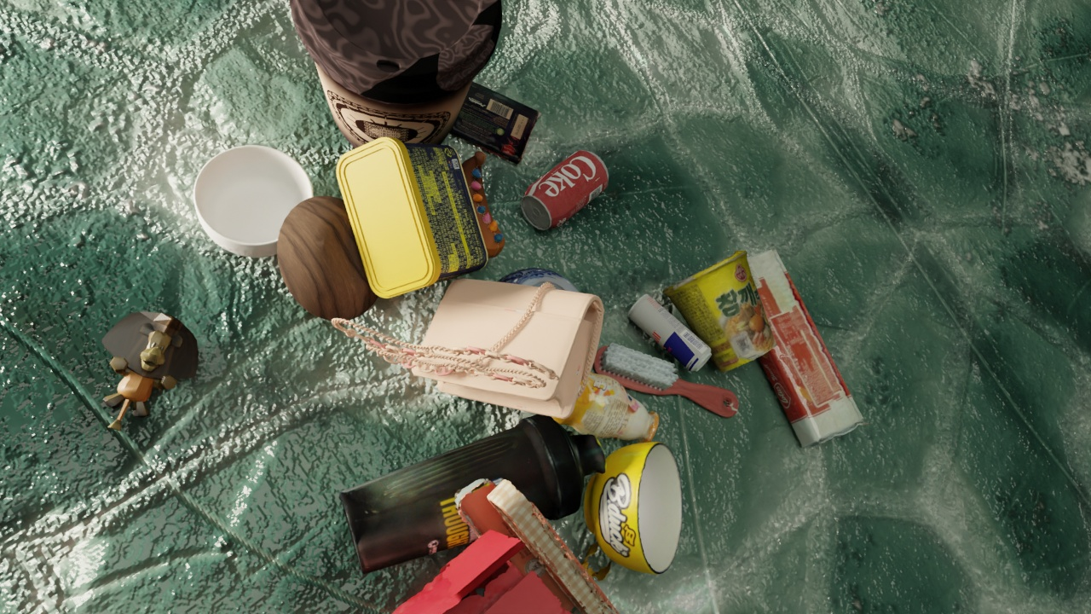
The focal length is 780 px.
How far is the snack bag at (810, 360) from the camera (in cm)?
88.4
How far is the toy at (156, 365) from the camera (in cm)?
65.1
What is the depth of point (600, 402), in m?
0.736
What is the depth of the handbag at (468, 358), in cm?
66.7
